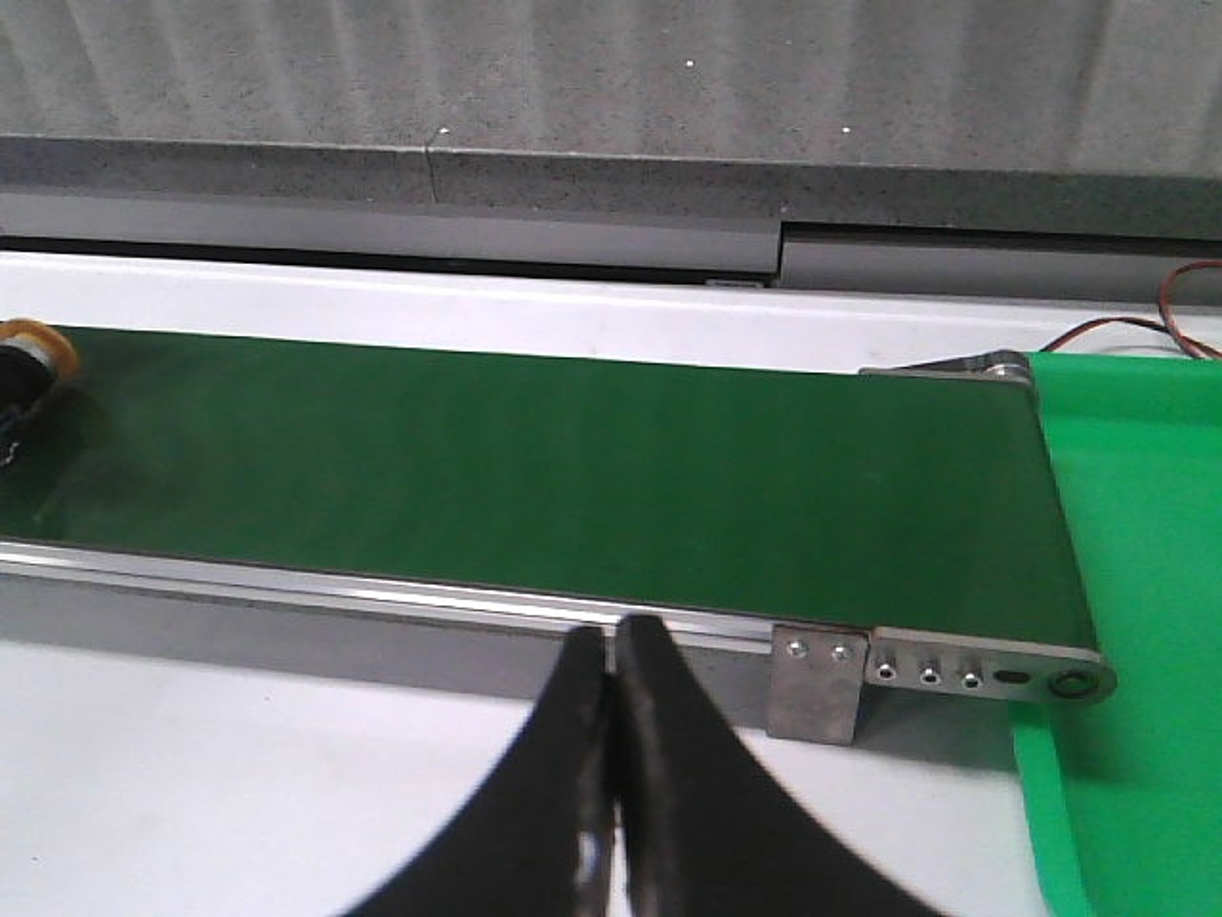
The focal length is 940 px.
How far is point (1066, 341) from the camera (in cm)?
56.1
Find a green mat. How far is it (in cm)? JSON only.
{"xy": [1146, 575], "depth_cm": 43.5}
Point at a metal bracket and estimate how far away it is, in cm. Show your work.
Pixel: (820, 684)
Edges: (770, 680), (861, 688)
Apparent span = sqrt((861 - 770)**2 + (688 - 680)**2) = 91 px
Actual span ~ 3.3 cm
Depth = focal length * actual span / apparent span = 940 * 3.3 / 91 = 34.1 cm
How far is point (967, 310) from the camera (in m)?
0.609
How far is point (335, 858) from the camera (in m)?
0.359
